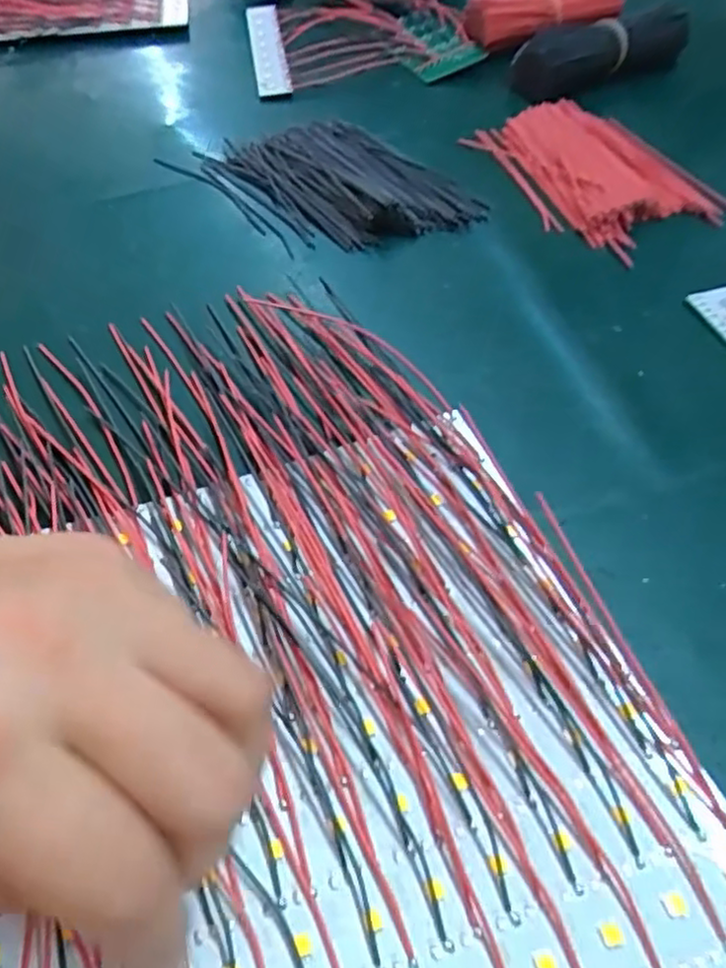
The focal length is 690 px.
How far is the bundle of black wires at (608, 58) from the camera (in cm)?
45.6
